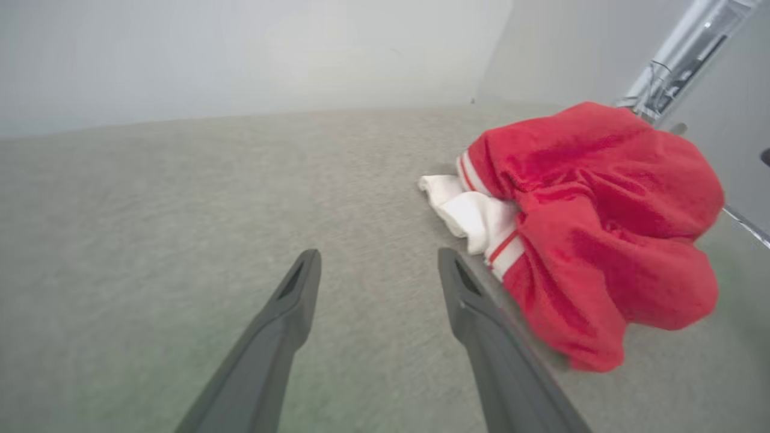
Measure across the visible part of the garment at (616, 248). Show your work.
Actual size ≈ 14.5 cm
Edges: (561, 112), (648, 325)
Size in the image = √((648 - 561)² + (325 - 112)²) = 230 px
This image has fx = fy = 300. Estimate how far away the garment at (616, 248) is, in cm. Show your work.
Distance = focal length · actual size / size in the image = 300 · 14.5 / 230 = 18.9 cm
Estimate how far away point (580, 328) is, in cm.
14.8
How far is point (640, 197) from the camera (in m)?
0.18
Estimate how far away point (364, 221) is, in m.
0.20
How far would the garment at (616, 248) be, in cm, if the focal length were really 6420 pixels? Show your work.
Distance = focal length · actual size / size in the image = 6420 · 14.5 / 230 = 404.7 cm
